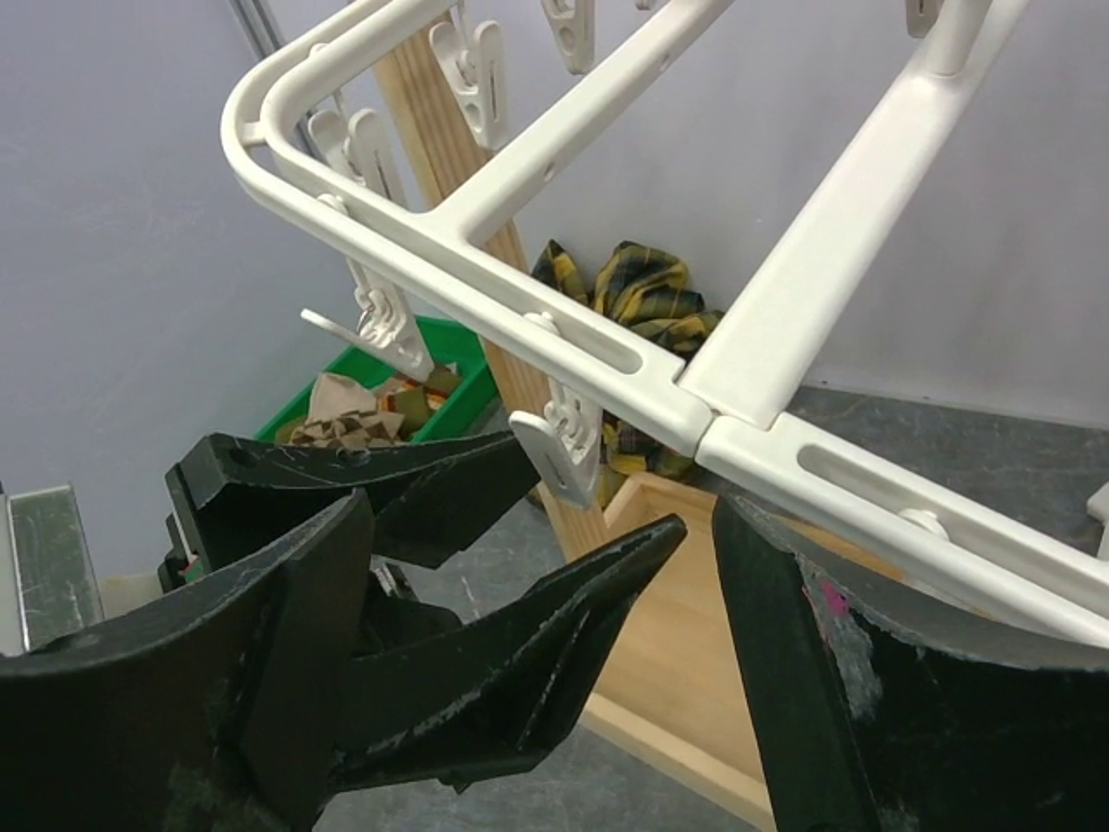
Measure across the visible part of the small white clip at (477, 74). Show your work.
Physical size ≈ 2.5 cm
Opposite edges: (450, 88), (503, 63)
Size in the image = √((503 - 450)² + (88 - 63)²) = 59 px
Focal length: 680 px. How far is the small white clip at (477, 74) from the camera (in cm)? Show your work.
Depth = focal length · physical size / size in the image = 680 · 2.5 / 59 = 28.8 cm
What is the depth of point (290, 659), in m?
0.10
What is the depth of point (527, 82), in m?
0.74
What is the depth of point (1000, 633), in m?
0.07
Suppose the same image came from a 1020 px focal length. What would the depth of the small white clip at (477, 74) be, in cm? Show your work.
Depth = focal length · physical size / size in the image = 1020 · 2.5 / 59 = 43.2 cm
